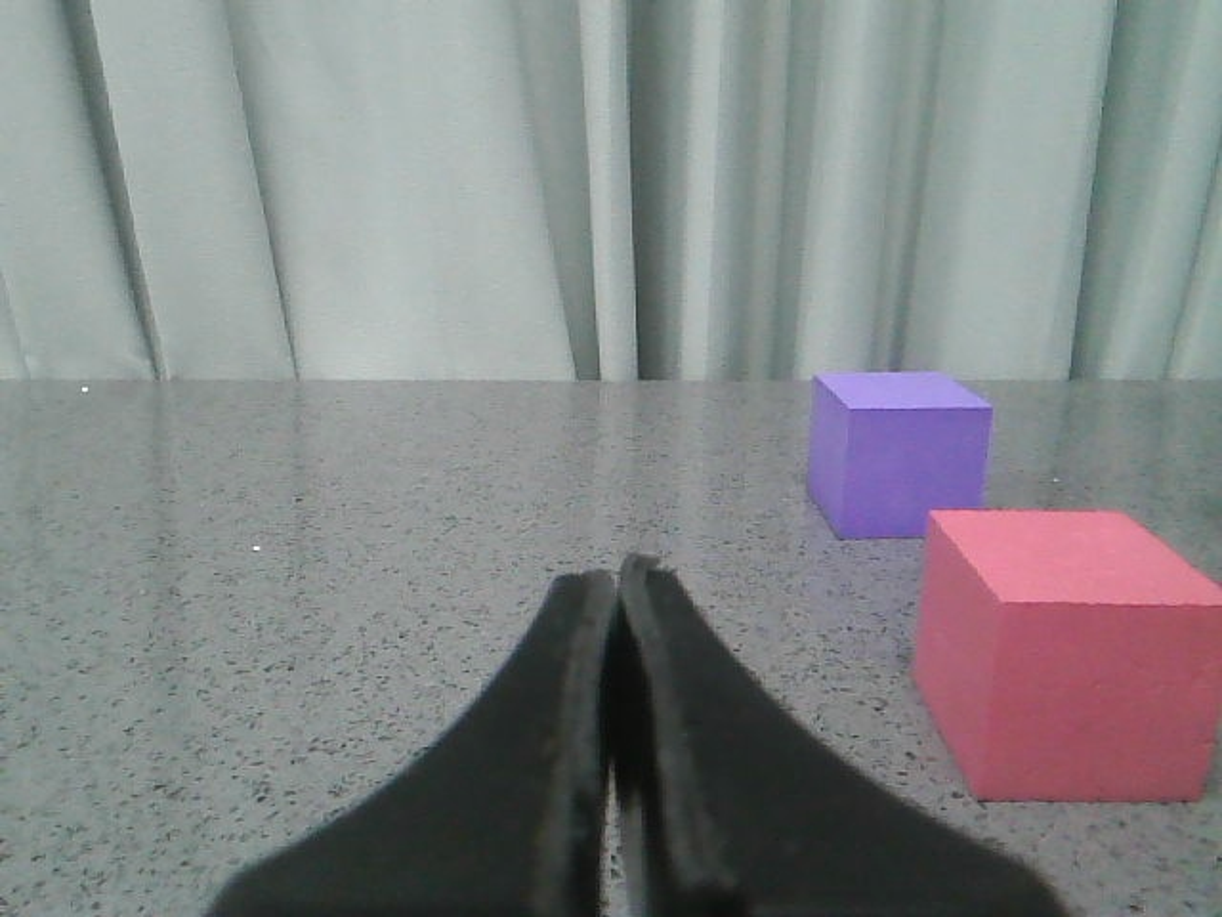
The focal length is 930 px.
Query: Suppose scene points in front of the lens get negative z values. Which object's z is the minimum of the two, the pink-red block at x=1072, y=635 or the purple cube at x=898, y=438?
Result: the purple cube
Query: If a waterline drawn on the image rose steadily from its bottom edge, which of the purple cube at x=898, y=438 or the pink-red block at x=1072, y=635 would it reach last?
Result: the purple cube
